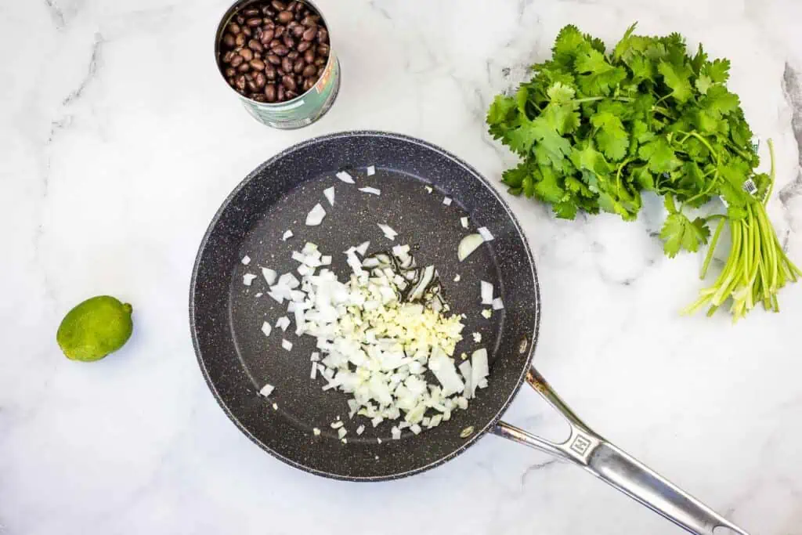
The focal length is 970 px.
teleop here, will the pan rim seen at (251, 178) fit between the pads at 0.2 m open? Answer: no
What would a ruler say the lime is, lengthwise? Answer: 0.059 m
Give an estimate of the overall length of the diced onion piece seen at (478, 368). Answer: 0.037 m
What's the distance from my viewpoint to the cilantro stem seen at (712, 247)? Answer: 0.751 m
Width of the cilantro stem seen at (712, 247) please. Answer: 0.005 m
How wide must the gripper open to fit around the diced onion piece seen at (478, 368)? Answer: 0.014 m
